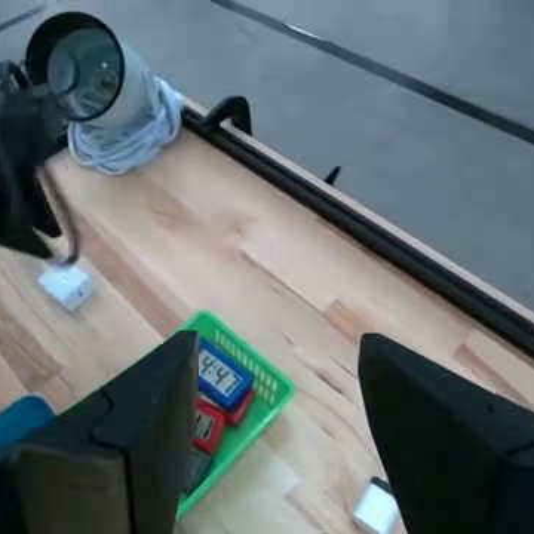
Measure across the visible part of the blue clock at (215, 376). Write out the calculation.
True size ~ 3.9 cm
Edges: (203, 394), (230, 358)
Apparent size = sqrt((230 - 203)**2 + (394 - 358)**2) = 45 px
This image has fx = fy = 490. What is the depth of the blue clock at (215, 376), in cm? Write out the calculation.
Depth = focal length * true size / apparent size = 490 * 3.9 / 45 = 42.5 cm
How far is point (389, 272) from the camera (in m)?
0.512
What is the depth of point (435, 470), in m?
0.074
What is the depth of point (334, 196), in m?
0.565
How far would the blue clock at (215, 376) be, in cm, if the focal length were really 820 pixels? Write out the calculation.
Depth = focal length * true size / apparent size = 820 * 3.9 / 45 = 71.1 cm
